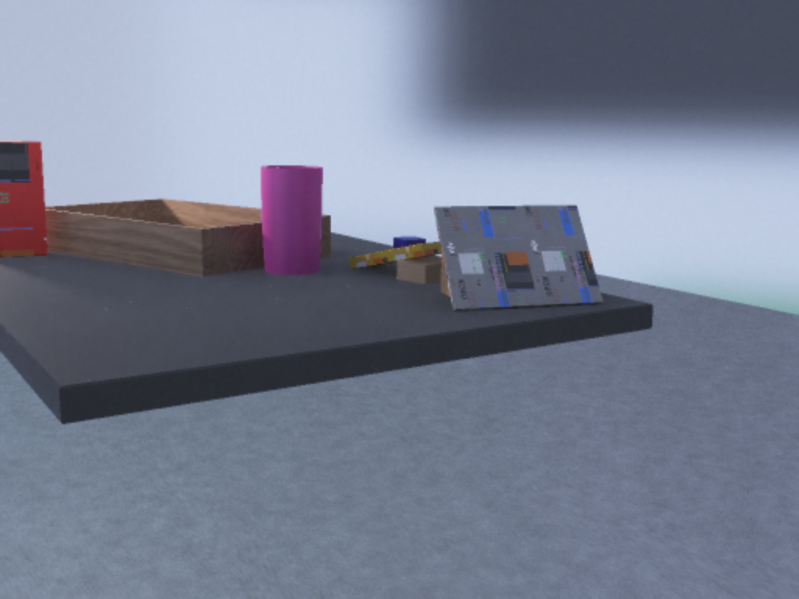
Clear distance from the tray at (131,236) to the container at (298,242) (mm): 11
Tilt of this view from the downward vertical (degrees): 79
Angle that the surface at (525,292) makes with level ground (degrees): 55
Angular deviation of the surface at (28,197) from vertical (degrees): 0
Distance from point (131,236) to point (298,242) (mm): 243
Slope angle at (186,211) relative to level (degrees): 90
